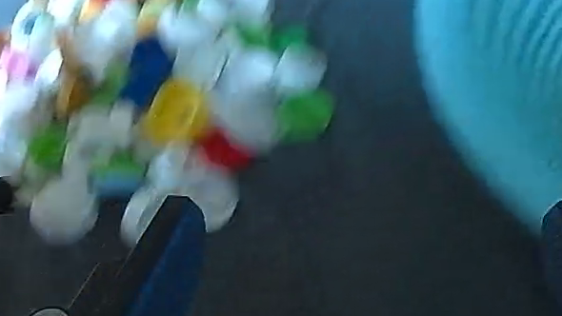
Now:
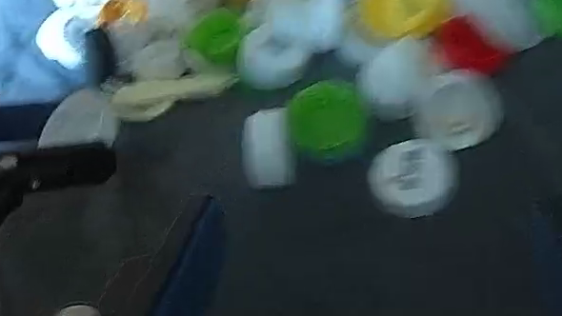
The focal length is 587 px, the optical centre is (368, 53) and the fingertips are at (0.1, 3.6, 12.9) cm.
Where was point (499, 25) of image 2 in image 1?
[244, 133]
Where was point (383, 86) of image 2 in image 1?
[156, 181]
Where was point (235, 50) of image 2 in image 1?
[61, 158]
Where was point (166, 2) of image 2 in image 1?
[11, 116]
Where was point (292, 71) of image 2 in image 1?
[99, 171]
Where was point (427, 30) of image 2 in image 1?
[190, 139]
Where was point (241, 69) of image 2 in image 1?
[64, 172]
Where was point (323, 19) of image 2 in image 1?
[121, 129]
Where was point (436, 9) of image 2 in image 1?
[197, 122]
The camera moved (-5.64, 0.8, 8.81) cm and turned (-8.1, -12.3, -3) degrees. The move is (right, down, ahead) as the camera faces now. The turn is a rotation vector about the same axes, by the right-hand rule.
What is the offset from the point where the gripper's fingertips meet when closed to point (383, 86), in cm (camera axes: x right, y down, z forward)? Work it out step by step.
Match in image 1: (156, 181)
Lens distortion: too large to triangulate
Estimated depth ≈ 24.2 cm
Right of the camera = (x - centre x) · depth / focal length = (383 - 368) · 24.2 / 587 = 0.6 cm
Down from the camera = (y - centre y) · depth / focal length = (86 - 53) · 24.2 / 587 = 1.4 cm
Offset = (right, down, depth) - fingertips = (0.6, 1.4, 24.2) - (0.1, 3.6, 12.9) = (0.5, -2.2, 11.3) cm
Is that point where the fingertips would close? no
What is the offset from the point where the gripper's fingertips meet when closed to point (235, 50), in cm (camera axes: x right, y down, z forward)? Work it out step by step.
Match in image 1: (61, 158)
Lens distortion: too large to triangulate
Estimated depth ≈ 26.7 cm
Right of the camera = (x - centre x) · depth / focal length = (235 - 368) · 26.7 / 587 = -6.0 cm
Down from the camera = (y - centre y) · depth / focal length = (50 - 53) · 26.7 / 587 = -0.1 cm
Offset = (right, down, depth) - fingertips = (-6.0, -0.1, 26.7) - (0.1, 3.6, 12.9) = (-6.1, -3.7, 13.8) cm
Is that point where the fingertips would close? no
